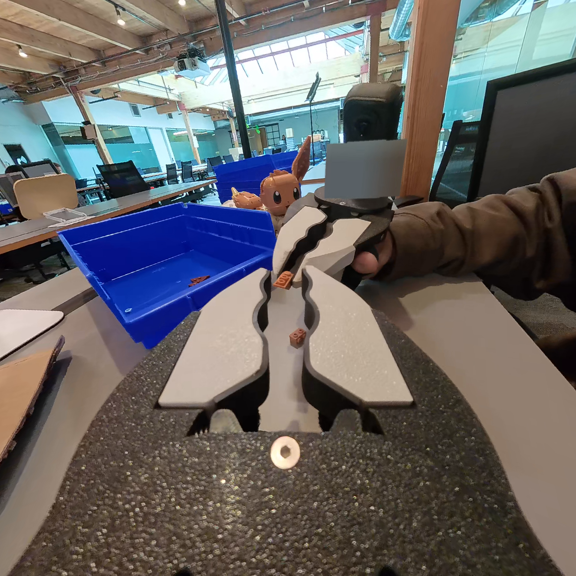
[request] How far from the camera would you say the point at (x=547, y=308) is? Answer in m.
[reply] 1.288 m
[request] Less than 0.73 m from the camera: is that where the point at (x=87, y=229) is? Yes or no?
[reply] yes
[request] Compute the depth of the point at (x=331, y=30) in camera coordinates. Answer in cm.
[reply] 492.4 cm
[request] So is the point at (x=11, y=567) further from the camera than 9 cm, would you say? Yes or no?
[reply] yes
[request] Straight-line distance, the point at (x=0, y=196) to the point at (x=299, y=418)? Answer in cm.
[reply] 405.7 cm
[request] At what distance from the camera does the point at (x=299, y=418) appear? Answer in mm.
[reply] 181 mm
